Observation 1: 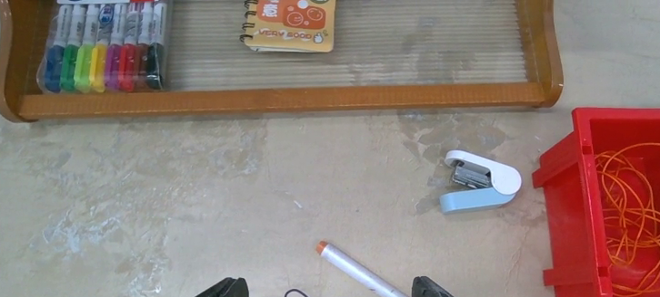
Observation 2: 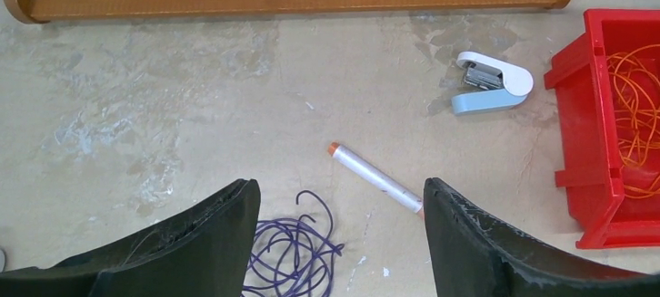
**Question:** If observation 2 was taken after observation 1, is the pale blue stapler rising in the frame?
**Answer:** yes

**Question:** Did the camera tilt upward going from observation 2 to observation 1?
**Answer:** yes

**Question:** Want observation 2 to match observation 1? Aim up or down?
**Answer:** up

